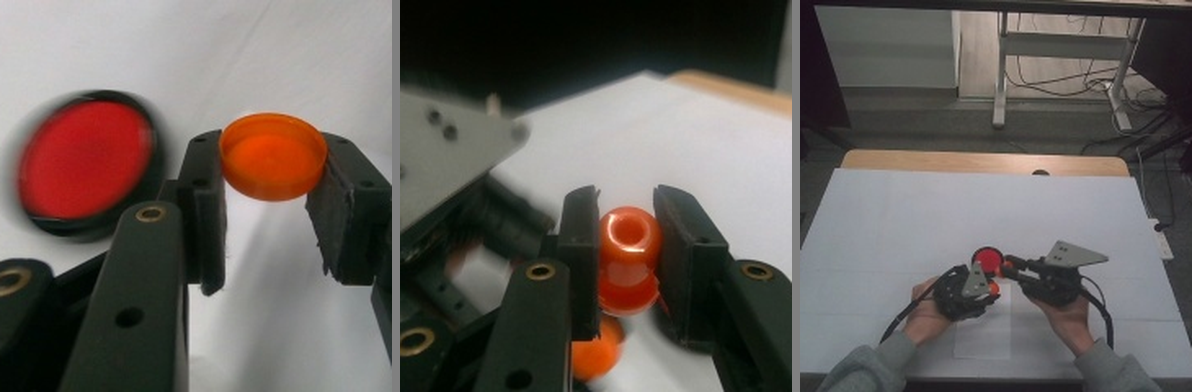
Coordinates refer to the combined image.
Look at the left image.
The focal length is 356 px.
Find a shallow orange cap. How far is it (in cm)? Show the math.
Location: (273, 155)
Edges: (220, 157), (325, 157)
Size in the image = 325 − 220 = 105 px
Physical size ≈ 2.6 cm
Distance = focal length × physical size ÷ size in the image = 356 × 2.6 ÷ 105 = 8.8 cm
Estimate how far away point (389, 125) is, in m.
0.14
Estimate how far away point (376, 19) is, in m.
0.17
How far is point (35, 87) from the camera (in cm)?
18.7
